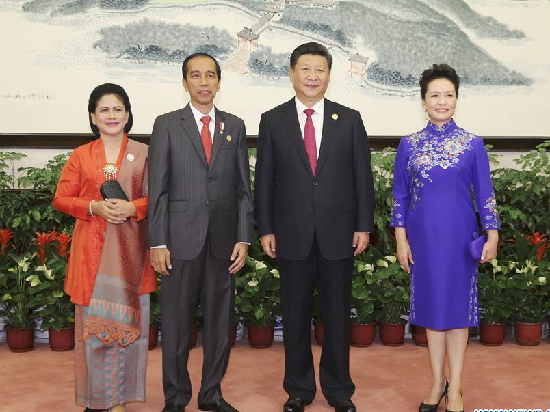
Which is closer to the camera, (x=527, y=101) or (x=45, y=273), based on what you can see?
(x=45, y=273)

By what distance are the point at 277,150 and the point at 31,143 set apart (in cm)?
266

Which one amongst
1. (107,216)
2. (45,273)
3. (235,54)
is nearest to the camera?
(107,216)

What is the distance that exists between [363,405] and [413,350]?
1.05 meters

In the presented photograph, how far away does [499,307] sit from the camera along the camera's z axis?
12.9ft

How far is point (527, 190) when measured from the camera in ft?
14.2

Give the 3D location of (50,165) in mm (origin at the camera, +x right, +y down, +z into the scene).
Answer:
(-1624, -297, 4326)

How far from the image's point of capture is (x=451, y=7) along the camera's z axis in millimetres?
4923

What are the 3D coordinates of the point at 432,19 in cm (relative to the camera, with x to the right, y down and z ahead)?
(129, -153, 491)

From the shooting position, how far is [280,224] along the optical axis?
8.99 ft

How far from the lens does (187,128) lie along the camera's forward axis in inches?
105

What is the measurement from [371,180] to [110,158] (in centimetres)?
118

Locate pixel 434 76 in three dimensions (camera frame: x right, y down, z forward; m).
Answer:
(0.72, -0.58, 2.69)

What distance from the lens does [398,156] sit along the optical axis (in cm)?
283

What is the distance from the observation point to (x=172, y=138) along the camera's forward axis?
8.65 ft

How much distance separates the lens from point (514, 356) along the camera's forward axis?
12.1ft

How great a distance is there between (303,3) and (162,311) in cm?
306

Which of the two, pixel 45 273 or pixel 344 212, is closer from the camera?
pixel 344 212

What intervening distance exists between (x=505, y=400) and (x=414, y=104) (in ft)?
8.70

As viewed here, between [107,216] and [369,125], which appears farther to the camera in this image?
[369,125]

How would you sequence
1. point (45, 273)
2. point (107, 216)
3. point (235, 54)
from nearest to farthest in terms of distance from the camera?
1. point (107, 216)
2. point (45, 273)
3. point (235, 54)

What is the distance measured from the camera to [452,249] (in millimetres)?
2646

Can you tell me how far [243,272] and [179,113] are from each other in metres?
1.67
